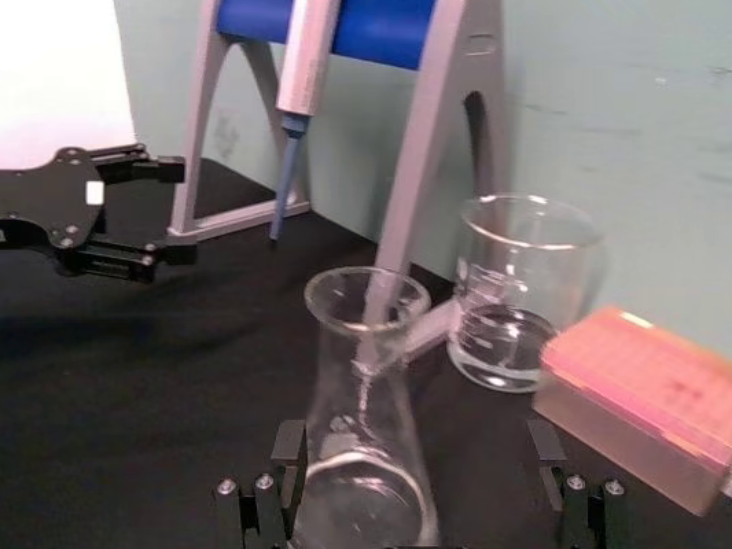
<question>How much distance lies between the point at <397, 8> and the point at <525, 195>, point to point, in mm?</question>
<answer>around 160 millimeters</answer>
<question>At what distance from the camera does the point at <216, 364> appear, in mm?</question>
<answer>around 394 millimeters</answer>
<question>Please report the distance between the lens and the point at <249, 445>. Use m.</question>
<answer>around 0.327 meters</answer>
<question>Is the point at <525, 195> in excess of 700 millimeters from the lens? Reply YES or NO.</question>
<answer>NO</answer>
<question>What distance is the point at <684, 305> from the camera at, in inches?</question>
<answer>around 14.2 inches</answer>
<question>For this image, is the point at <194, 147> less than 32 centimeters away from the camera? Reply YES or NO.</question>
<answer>NO</answer>
